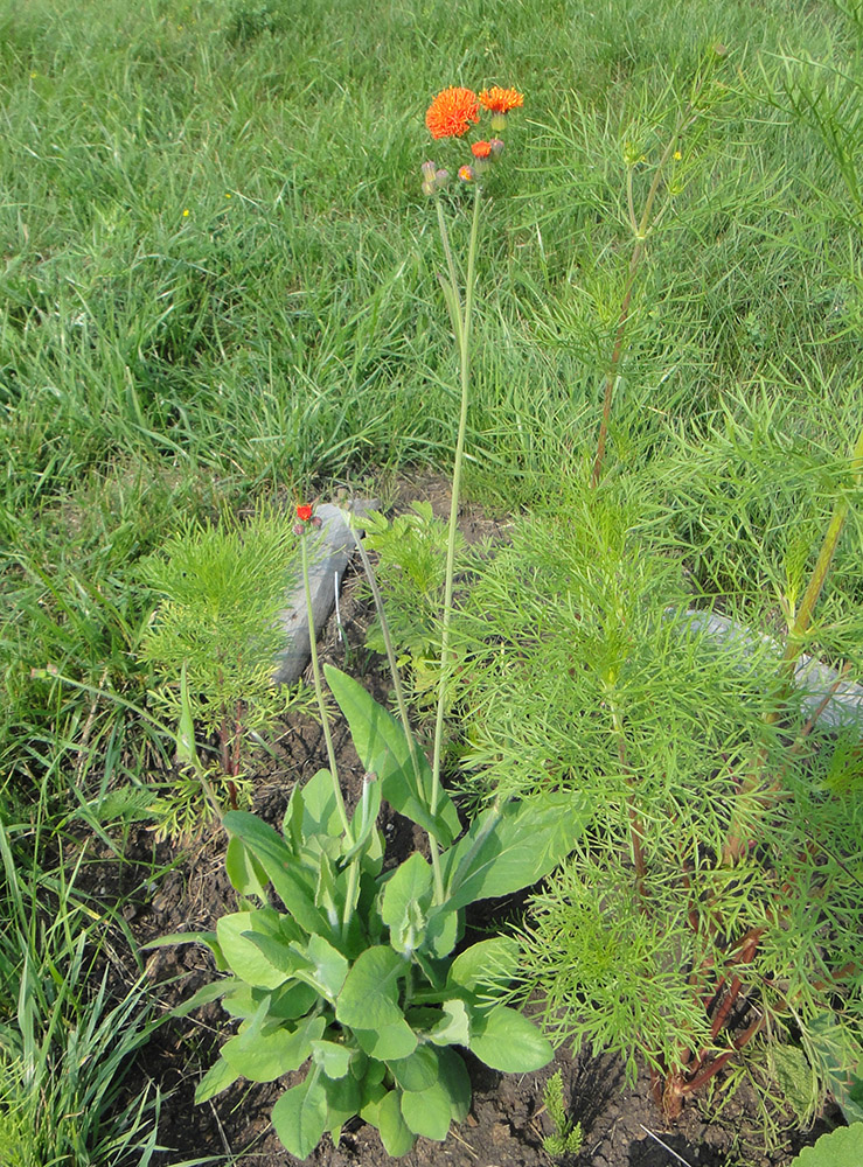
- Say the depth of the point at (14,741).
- 106.7 cm.
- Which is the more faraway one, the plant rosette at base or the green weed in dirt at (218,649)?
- The green weed in dirt.
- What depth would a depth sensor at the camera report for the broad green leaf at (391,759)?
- 90.6 cm.
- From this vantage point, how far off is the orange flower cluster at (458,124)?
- 84.8 cm.
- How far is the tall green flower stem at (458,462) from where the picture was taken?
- 77.9 cm.
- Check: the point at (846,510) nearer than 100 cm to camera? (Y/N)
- Y.
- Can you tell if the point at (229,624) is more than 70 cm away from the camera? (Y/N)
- Y.
